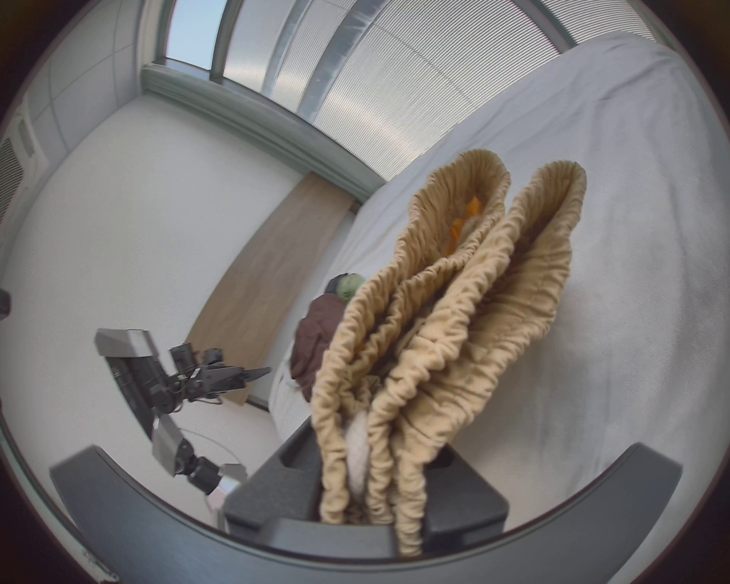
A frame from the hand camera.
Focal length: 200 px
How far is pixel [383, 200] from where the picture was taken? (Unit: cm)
around 96.1cm

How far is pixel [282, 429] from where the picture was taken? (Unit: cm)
around 55.2cm

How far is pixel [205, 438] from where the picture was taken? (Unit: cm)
around 61.5cm

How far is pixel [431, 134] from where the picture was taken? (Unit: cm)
around 92.2cm

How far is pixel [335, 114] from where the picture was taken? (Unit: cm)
around 98.3cm

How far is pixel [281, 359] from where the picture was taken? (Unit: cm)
around 94.3cm

